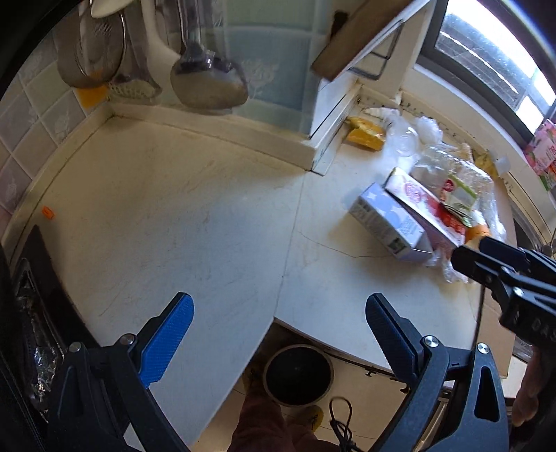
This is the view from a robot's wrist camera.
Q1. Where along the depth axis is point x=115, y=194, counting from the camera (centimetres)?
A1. 24.8 centimetres

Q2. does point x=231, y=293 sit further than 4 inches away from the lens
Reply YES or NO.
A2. YES

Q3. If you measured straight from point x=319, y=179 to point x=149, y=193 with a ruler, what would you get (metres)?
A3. 0.227 metres

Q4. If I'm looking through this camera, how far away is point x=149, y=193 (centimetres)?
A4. 24.9 centimetres

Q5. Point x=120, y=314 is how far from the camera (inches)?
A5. 7.2 inches

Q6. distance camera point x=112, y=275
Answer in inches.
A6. 7.9 inches

